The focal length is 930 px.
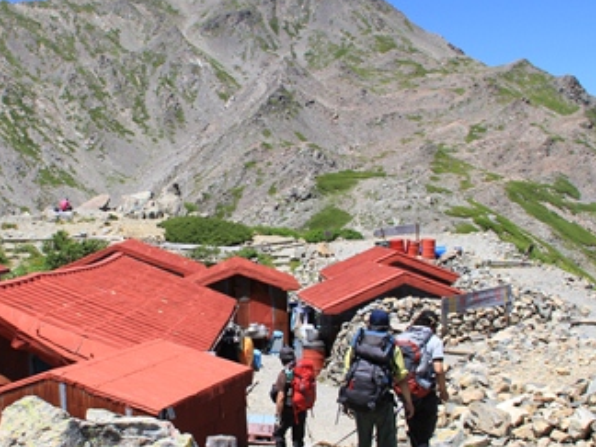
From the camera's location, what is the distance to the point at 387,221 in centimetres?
5053

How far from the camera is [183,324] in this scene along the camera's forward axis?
14.9 m

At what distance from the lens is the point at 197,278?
2337cm

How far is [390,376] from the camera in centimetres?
895

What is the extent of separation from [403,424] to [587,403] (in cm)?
256

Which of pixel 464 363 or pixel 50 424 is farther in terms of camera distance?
pixel 464 363

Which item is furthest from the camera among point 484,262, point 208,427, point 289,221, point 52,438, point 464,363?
point 289,221

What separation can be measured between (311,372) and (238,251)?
2739 centimetres

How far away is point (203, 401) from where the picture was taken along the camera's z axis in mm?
8566

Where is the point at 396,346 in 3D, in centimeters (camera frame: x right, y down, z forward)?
(94, 120, 908)

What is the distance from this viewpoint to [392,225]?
162ft

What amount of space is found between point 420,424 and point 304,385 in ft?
6.17

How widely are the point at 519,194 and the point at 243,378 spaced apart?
61.2 m

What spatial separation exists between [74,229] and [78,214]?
4.88m

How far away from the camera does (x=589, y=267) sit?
5384 cm

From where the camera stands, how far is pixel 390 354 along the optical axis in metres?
8.91

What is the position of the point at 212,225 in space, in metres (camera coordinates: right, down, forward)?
(-3.90, 0.08, 42.18)

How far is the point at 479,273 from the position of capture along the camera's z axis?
2857cm

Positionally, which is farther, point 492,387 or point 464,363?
point 464,363

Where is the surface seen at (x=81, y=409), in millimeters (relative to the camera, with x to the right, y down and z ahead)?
(-1908, 1644, 7980)

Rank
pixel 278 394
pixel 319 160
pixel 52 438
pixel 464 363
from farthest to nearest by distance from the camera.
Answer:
pixel 319 160
pixel 464 363
pixel 278 394
pixel 52 438

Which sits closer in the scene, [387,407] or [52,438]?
[52,438]

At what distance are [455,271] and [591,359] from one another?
38.5ft
